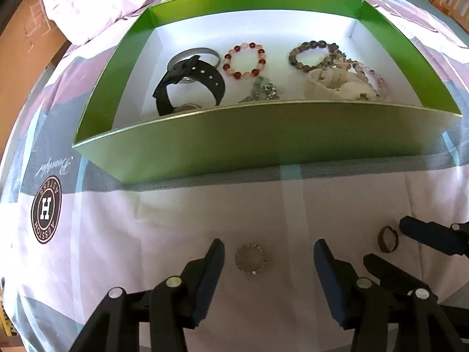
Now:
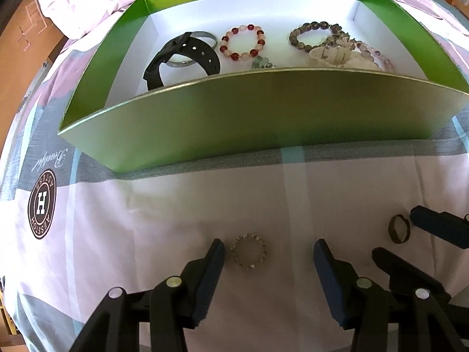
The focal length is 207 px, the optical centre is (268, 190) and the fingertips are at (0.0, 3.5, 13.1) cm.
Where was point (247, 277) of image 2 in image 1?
[249, 282]
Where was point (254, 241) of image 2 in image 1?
[255, 250]
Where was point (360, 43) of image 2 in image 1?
[355, 63]
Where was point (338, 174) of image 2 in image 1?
[332, 190]
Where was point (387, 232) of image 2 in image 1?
[377, 242]
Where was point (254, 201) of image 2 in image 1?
[255, 214]
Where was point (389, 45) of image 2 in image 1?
[384, 63]
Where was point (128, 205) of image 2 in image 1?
[136, 214]
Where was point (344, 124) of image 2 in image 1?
[338, 145]
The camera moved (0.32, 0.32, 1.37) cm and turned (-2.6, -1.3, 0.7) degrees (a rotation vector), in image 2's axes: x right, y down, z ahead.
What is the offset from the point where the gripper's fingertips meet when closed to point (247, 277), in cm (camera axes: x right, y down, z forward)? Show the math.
In image 1: (249, 282)
Lens distortion: small
With the camera's turn undone = (249, 282) rotated by (2.6, 1.3, -0.7) degrees = (255, 271)
Parallax in x = 255 - 247 = 8 px, too small to triangulate
Estimated depth ≈ 12.1 cm
Right of the camera ≈ -1.3 cm
Down from the camera ≈ 5.4 cm
From the fingertips = (right, down, depth) - fingertips = (-1.3, 5.4, 12.1) - (0.0, 3.5, 13.1) = (-1.3, 1.9, -1.0) cm
Between the fingers? maybe
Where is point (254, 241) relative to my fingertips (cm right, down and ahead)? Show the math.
In image 1: (255, 250)
Lens distortion: small
With the camera's turn undone = (255, 250) rotated by (2.6, 1.3, -0.7) degrees = (261, 240)
Parallax in x = 261 - 254 = 7 px, too small to triangulate
Estimated depth ≈ 12.7 cm
Right of the camera = (x - centre x) · depth / focal length = (254 - 268) · 12.7 / 207 = -0.9 cm
Down from the camera = (y - centre y) · depth / focal length = (241 - 190) · 12.7 / 207 = 3.1 cm
From the fingertips = (right, down, depth) - fingertips = (-0.9, 3.1, 12.7) - (0.0, 3.5, 13.1) = (-0.9, -0.4, -0.4) cm
Between the fingers? yes
